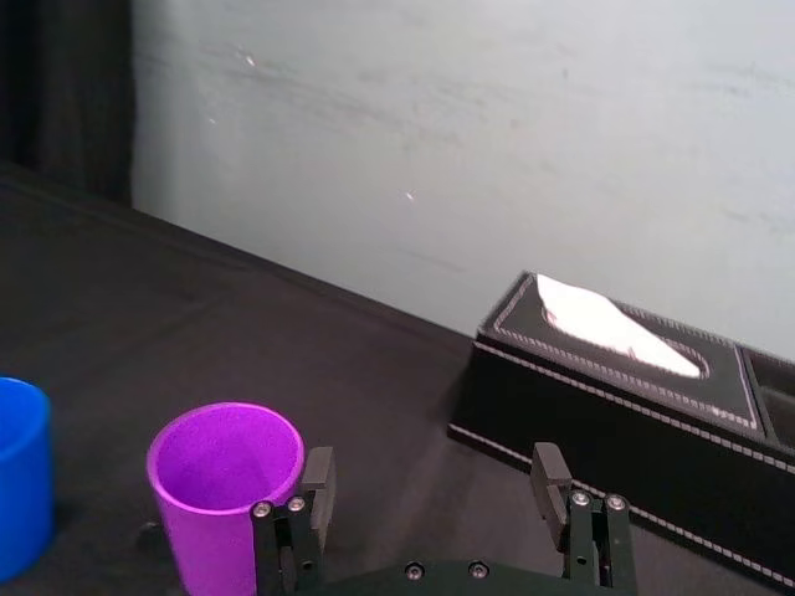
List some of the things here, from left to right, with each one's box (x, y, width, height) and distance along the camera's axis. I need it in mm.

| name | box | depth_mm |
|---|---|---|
| blue cup | [0, 377, 53, 205] | 212 |
| purple cup | [147, 402, 157, 194] | 247 |
| black tissue box | [448, 273, 347, 314] | 281 |
| white tissue | [537, 274, 164, 103] | 342 |

